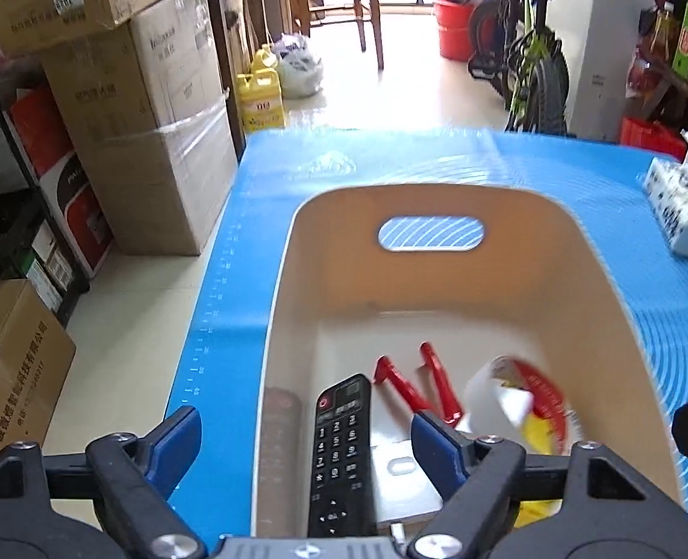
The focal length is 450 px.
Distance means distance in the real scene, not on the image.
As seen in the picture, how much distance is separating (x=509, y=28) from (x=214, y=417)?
151.5 centimetres

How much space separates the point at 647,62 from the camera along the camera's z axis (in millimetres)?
1008

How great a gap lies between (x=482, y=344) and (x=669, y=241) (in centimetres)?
30.2

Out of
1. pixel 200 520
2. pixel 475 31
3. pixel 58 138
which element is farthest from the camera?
pixel 475 31

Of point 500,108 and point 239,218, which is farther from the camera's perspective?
point 500,108

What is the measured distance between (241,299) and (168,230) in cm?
74.0

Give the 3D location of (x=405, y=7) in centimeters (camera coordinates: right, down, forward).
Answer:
(44.7, -185.7, 265.3)

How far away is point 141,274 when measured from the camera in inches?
41.40

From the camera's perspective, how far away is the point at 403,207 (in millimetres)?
316

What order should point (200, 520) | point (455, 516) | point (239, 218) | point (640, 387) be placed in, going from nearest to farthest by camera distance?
point (455, 516)
point (640, 387)
point (200, 520)
point (239, 218)

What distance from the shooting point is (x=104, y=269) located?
1070 millimetres

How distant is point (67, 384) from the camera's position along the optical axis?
82.5 cm

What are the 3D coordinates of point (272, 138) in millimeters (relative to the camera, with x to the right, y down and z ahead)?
(-95, -193, 586)

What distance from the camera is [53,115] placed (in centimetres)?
79.9

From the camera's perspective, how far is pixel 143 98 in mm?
772

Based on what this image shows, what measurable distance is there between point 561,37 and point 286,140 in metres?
1.37

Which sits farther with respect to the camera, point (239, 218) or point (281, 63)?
point (281, 63)

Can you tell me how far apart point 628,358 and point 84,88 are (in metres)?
0.97

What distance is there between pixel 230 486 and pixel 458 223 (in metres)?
0.33

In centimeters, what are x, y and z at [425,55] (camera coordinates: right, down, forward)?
(43.0, -114.1, 207.2)

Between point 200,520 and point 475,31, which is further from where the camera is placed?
point 475,31

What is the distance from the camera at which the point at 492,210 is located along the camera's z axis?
0.32 m

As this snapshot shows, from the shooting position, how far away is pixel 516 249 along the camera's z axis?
1.078ft
